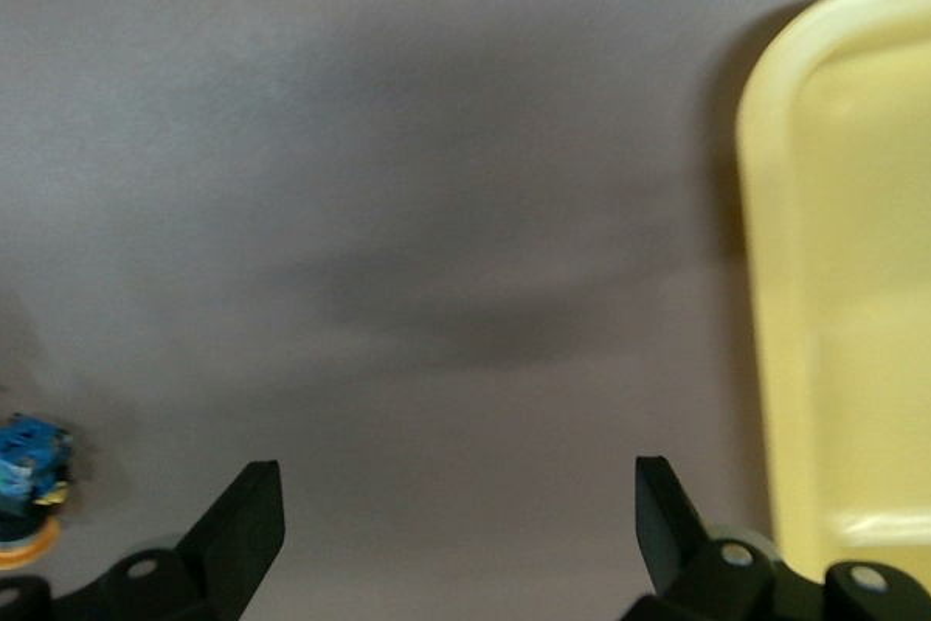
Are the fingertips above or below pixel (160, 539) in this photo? In the photo, the fingertips are above pixel (160, 539).
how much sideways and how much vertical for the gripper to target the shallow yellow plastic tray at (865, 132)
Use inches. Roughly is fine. 5 inches right and 4 inches up in the end effector's frame.
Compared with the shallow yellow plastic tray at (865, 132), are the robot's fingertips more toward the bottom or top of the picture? The robot's fingertips are closer to the bottom edge than the shallow yellow plastic tray at (865, 132).
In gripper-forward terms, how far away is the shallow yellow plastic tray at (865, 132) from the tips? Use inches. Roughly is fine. 2 inches in the pointing direction.
